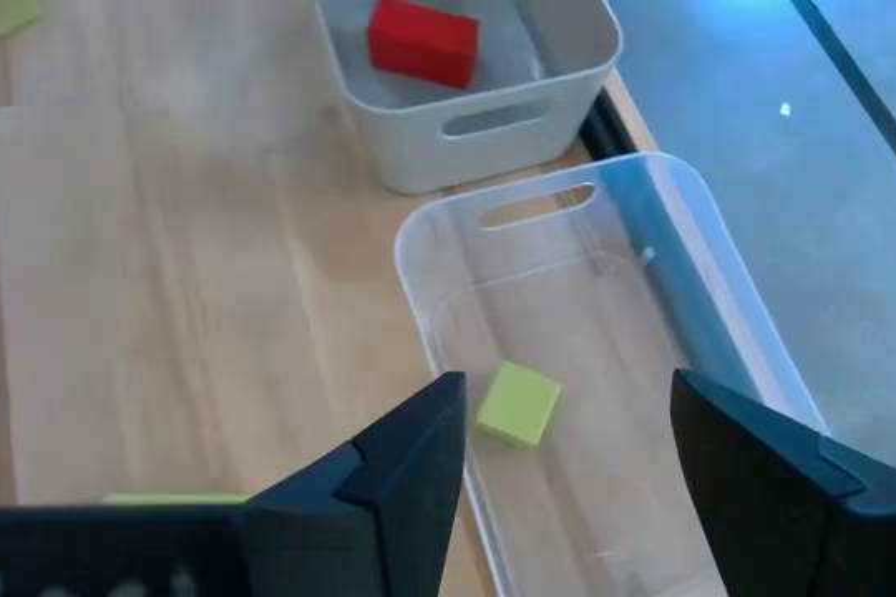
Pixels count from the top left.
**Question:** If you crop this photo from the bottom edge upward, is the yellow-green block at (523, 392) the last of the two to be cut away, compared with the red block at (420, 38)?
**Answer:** No

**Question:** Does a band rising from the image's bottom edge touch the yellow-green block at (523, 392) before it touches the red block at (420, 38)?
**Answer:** Yes

